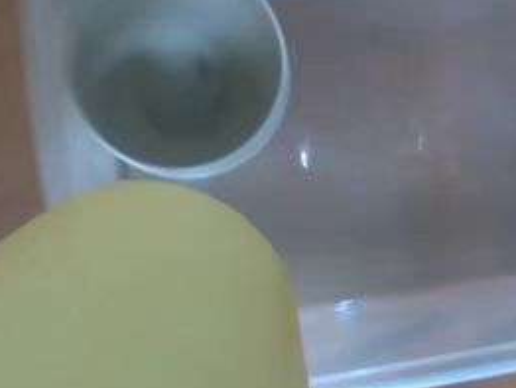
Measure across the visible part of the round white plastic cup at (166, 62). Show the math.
True size ≈ 7.4 cm
Endpoints: (71, 62), (288, 62)
Size in pixels = 288 - 71 = 217 px
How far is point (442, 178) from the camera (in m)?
0.328
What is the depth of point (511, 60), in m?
0.327
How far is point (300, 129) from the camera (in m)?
0.313
